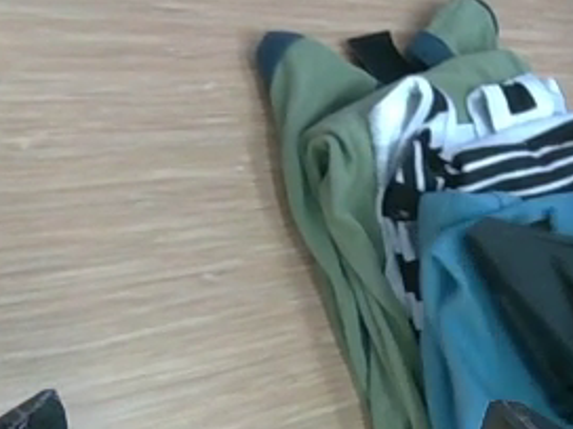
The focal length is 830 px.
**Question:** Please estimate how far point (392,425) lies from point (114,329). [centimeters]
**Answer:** About 14.7 cm.

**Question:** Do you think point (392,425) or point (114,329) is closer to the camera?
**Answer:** Point (114,329).

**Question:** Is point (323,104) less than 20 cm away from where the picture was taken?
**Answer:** No.

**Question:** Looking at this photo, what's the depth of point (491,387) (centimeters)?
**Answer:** About 35.0 cm.

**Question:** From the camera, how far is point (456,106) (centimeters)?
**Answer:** About 44.5 cm.

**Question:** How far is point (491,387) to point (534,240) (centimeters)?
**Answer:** About 6.6 cm.

